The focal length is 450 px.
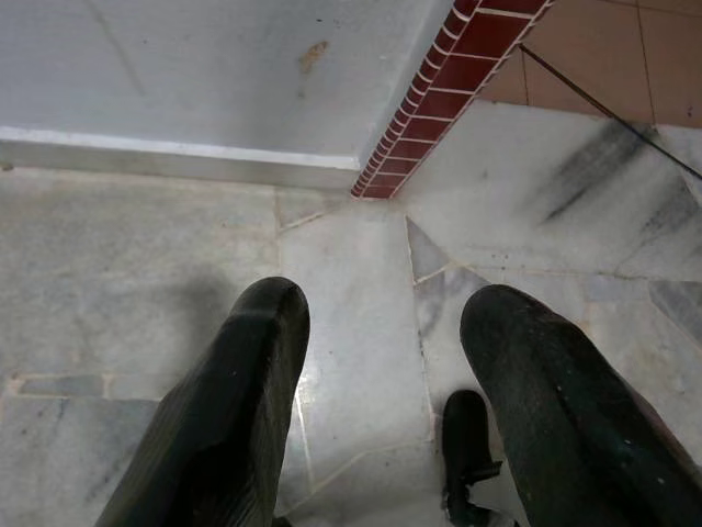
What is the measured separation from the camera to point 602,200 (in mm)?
832

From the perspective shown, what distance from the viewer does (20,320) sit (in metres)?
0.60

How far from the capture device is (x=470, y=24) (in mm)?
338

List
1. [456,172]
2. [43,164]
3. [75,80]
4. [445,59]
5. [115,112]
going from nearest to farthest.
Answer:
1. [445,59]
2. [75,80]
3. [115,112]
4. [43,164]
5. [456,172]

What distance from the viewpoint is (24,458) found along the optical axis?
566mm

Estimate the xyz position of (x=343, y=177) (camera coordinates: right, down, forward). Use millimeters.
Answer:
(-16, -128, 669)

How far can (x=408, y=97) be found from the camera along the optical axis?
1.463ft

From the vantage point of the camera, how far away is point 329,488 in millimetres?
627

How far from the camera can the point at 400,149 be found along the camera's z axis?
54.8 centimetres

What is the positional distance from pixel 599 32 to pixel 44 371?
1147 mm

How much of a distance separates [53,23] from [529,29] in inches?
15.82

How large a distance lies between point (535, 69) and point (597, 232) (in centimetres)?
33.3

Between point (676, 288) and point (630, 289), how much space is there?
0.10 meters

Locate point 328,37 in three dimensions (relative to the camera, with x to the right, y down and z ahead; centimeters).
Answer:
(-2.4, -20.2, 39.9)

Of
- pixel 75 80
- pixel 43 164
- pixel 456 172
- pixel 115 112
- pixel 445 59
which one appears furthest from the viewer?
pixel 456 172

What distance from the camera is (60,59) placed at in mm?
431

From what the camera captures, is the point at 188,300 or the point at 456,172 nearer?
the point at 188,300

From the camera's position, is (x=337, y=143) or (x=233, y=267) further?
(x=233, y=267)

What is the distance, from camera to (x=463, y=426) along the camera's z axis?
2.150 feet

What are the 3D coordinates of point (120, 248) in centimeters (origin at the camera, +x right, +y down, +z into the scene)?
(-33.7, -2.1, 63.9)

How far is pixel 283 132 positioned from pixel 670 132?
811mm

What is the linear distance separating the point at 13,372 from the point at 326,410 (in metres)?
0.42

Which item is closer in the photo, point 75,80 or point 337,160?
point 75,80
